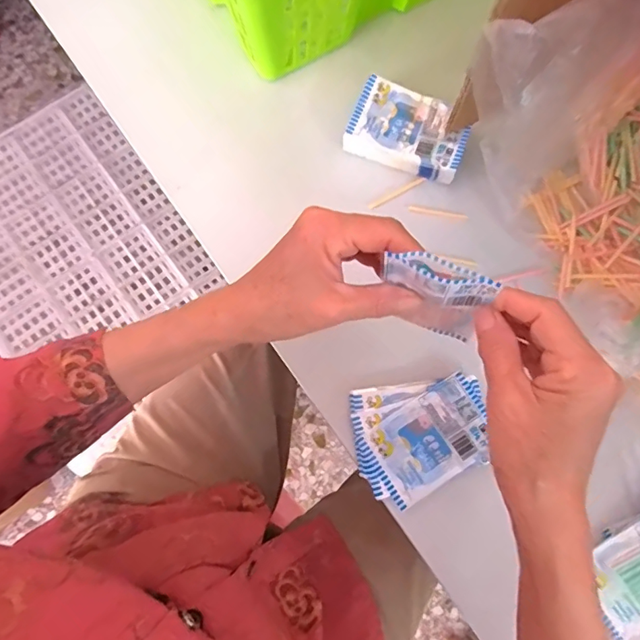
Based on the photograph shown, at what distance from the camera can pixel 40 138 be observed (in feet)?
2.77

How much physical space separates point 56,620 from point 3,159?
2.745ft

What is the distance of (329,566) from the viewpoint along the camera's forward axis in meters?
0.50

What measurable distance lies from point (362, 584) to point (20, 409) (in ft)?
1.17

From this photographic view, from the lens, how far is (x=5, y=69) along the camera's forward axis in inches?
46.69

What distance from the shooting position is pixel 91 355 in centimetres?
30.4

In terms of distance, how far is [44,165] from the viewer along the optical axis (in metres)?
0.82

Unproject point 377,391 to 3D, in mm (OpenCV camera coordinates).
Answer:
(47, 58, 401)

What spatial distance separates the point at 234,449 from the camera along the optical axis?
0.54 meters

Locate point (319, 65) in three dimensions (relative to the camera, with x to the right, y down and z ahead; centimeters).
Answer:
(0.0, -25.1, 48.2)

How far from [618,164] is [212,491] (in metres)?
0.49

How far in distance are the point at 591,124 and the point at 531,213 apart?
82 mm

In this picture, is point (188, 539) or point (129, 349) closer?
point (129, 349)

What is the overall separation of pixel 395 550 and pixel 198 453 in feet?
0.75

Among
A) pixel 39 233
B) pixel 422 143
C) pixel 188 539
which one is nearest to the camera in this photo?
pixel 188 539

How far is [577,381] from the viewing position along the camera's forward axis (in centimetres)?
24.3

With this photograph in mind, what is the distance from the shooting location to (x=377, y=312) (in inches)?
11.55

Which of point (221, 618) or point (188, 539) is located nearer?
point (221, 618)

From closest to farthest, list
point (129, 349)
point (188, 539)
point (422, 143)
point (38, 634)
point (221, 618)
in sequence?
1. point (38, 634)
2. point (129, 349)
3. point (221, 618)
4. point (188, 539)
5. point (422, 143)

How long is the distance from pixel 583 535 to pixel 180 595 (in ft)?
0.87

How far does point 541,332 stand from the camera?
26.0 centimetres

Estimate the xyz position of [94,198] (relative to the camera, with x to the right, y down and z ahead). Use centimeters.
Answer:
(-38.5, -20.8, 83.4)

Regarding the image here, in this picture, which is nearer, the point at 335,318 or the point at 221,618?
the point at 335,318
